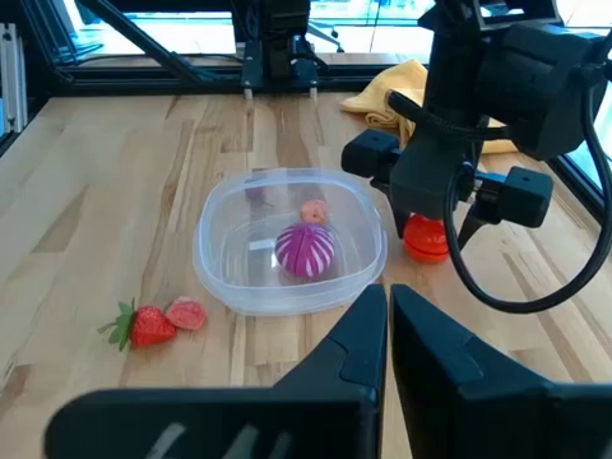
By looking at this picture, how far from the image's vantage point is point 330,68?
75.1 centimetres

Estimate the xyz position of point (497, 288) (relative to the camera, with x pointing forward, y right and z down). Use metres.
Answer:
(0.390, 0.190, 0.059)

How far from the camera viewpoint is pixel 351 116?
65.6 cm

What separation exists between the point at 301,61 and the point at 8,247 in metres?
0.52

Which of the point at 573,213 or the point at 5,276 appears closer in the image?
the point at 5,276

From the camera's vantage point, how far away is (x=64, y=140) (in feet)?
1.98

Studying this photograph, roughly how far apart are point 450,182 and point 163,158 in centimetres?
39.7

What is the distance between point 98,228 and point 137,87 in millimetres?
333

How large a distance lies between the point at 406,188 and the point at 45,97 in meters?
0.63

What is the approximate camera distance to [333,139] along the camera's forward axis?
0.60m

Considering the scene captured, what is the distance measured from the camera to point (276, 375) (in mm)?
332

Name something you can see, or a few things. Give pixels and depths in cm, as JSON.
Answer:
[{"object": "fruit", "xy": [427, 239], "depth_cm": 40.5}]

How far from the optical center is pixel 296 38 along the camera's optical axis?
690 mm

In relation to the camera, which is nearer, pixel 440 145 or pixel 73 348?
pixel 440 145

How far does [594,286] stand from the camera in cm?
38.8

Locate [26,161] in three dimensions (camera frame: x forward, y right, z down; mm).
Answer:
(566, -354, -87)

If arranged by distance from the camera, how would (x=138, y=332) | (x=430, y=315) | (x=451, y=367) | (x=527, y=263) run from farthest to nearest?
(x=527, y=263)
(x=138, y=332)
(x=430, y=315)
(x=451, y=367)

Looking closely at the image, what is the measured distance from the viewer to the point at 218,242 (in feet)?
1.47
